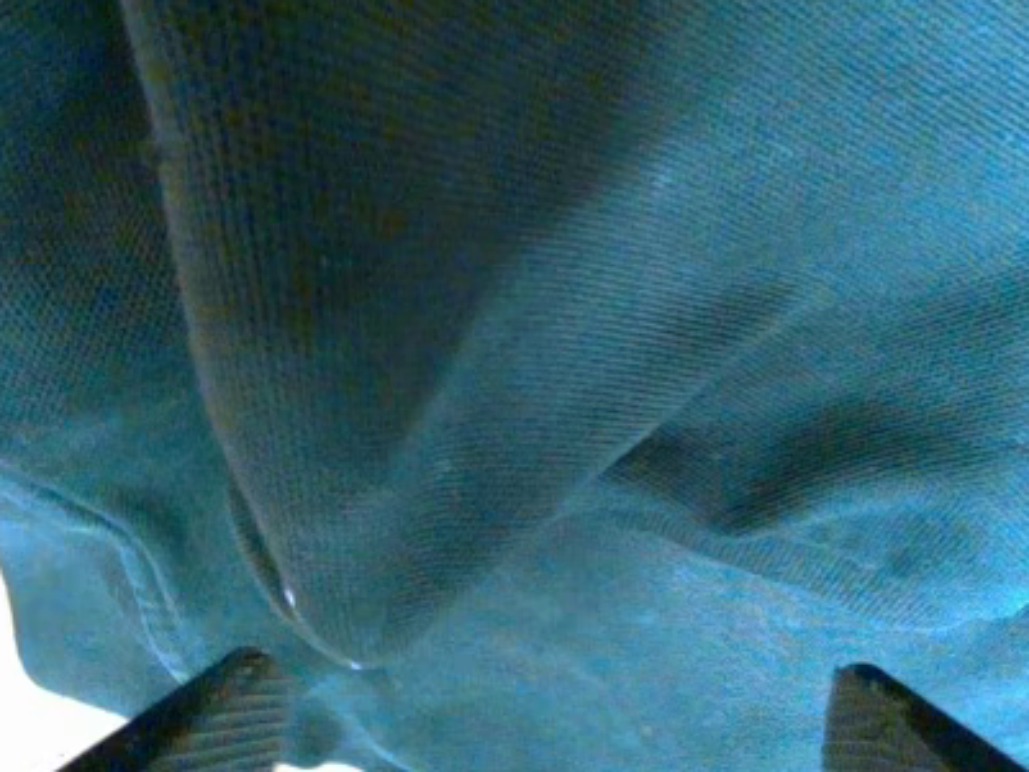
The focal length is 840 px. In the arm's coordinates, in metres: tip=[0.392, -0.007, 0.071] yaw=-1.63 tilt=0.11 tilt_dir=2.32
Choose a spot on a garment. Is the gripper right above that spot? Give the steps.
Garment: at (604, 332)
Where the gripper would land: (586, 379)
Gap right in the image ~ 0.004 m
Gap up in the image ~ 0.022 m
Image right, in the arm's axes = (cos(yaw), sin(yaw)) = (cos(-1.63), sin(-1.63)) = (-0.059, -0.998)
Image up, in the arm's axes = (-sin(yaw), cos(yaw)) = (0.998, -0.059)
Move = gap right * image right + gap up * image up = 0.004 * (-0.059, -0.998) + 0.022 * (0.998, -0.059) = (0.022, -0.005) m
Goal = tip + move = (0.392, -0.007) + (0.022, -0.005) = (0.414, -0.012) m
Length of the move = sqrt(0.022**2 + (-0.005)**2) = 0.023 m
Lined up (within 0.02 m)? 0.023 >= 0.02, so no
